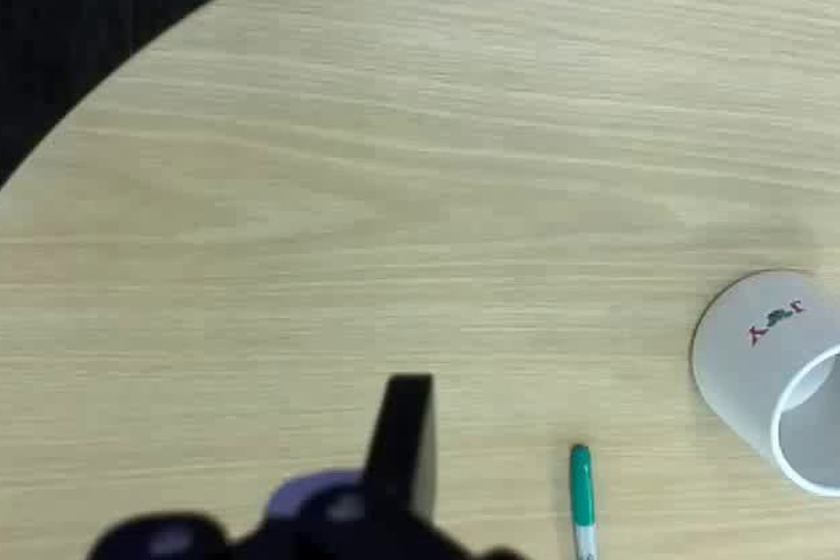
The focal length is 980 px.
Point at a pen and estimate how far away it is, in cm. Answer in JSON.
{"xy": [584, 505], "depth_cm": 58.3}
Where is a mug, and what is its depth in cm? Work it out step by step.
Pixel: (827, 418)
Edges: (817, 493), (835, 297)
Size in pixels = sqrt((835 - 817)^2 + (493 - 297)^2) = 197 px
Actual size: about 10.4 cm
Depth = focal length * actual size / size in pixels = 980 * 10.4 / 197 = 51.7 cm
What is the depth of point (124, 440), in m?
0.53
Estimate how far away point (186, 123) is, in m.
0.49
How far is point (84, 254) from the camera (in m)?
0.50
